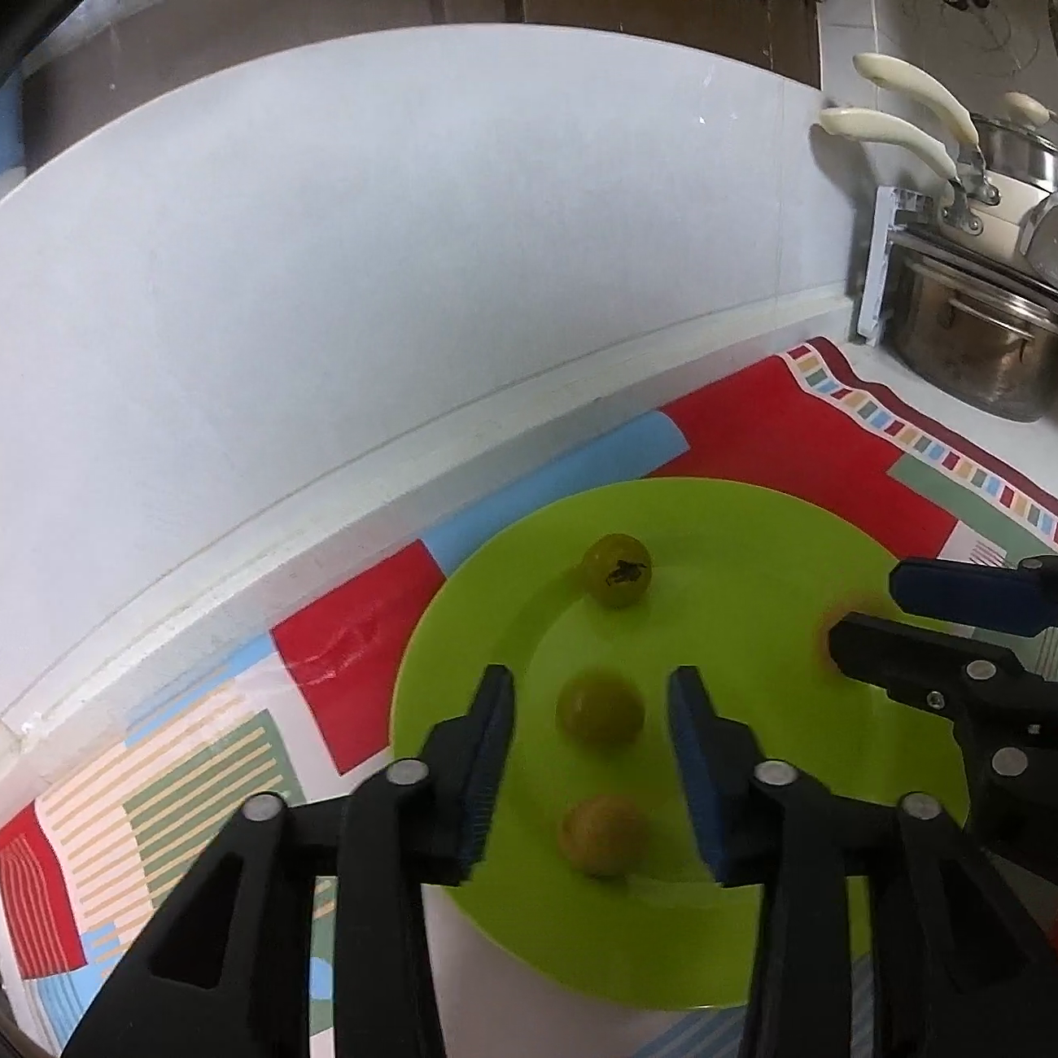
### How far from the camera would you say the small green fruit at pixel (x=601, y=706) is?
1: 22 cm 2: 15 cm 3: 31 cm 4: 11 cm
2

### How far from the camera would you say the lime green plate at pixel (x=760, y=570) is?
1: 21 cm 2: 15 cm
1

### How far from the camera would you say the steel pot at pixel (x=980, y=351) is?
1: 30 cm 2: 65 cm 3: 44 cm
1

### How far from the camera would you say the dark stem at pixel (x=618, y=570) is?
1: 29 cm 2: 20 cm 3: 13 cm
2

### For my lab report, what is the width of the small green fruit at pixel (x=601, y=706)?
3 cm.

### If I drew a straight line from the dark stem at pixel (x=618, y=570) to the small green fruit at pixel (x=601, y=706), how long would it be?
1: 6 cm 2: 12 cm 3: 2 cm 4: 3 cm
1

